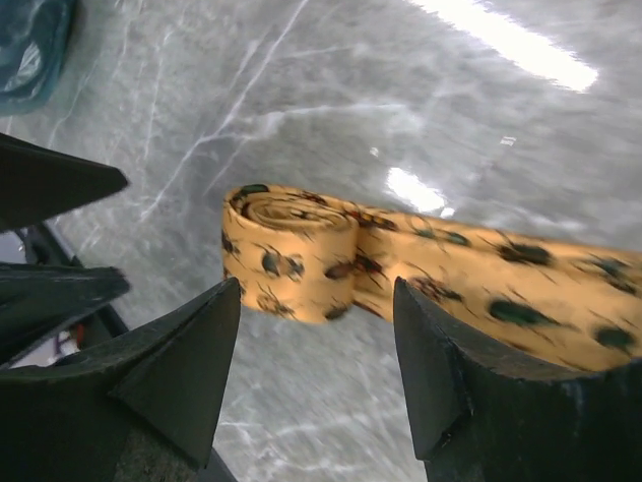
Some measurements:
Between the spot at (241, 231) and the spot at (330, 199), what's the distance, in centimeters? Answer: 5.4 centimeters
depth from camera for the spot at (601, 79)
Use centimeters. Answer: 14.0 centimeters
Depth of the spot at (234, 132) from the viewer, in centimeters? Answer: 25.2 centimeters
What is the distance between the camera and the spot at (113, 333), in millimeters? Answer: 392 millimeters
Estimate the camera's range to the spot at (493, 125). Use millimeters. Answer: 163 millimeters
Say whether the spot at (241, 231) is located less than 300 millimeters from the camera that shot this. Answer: yes
